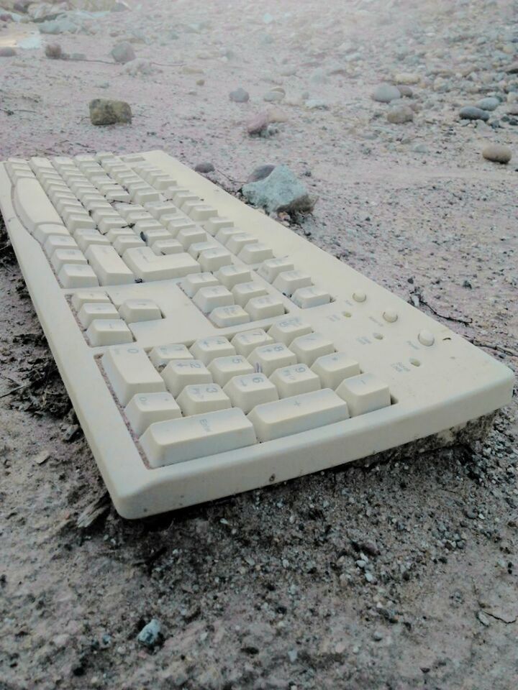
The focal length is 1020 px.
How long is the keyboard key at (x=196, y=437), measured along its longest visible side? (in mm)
35 mm
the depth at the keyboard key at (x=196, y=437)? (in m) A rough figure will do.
0.32 m
